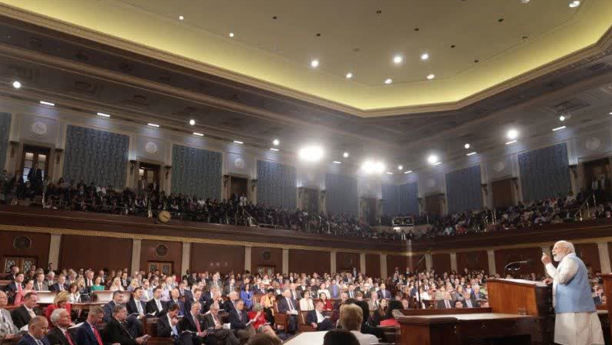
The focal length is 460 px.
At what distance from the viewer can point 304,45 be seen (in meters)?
13.7

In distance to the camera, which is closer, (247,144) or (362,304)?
(362,304)

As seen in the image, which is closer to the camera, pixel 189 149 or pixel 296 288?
pixel 296 288

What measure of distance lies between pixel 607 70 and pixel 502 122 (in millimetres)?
3912

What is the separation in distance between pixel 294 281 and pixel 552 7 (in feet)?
32.8

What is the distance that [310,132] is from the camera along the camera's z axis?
57.3 ft

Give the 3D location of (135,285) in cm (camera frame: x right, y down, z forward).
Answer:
(-361, 239, 931)

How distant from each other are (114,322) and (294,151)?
14825 millimetres

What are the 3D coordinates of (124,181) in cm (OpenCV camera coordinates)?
(-634, 31, 1521)

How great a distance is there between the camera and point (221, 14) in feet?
39.0

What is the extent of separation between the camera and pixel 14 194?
38.0 ft

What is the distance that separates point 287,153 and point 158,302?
40.3 feet

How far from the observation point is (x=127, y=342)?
5.19m

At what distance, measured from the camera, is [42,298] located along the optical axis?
705 centimetres

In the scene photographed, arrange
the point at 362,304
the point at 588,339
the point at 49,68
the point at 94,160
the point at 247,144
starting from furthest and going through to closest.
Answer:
the point at 247,144
the point at 94,160
the point at 49,68
the point at 362,304
the point at 588,339

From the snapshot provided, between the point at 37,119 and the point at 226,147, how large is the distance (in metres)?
6.85

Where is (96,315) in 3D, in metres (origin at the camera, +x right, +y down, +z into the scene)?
(-2.37, 1.62, 4.95)

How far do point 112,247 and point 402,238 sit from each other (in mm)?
12051

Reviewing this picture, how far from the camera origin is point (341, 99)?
16591mm

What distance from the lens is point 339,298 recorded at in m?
11.7

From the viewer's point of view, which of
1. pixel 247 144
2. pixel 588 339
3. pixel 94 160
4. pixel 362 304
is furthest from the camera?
pixel 247 144

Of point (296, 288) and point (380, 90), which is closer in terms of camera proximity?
point (296, 288)

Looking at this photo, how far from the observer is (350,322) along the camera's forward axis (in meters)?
3.41
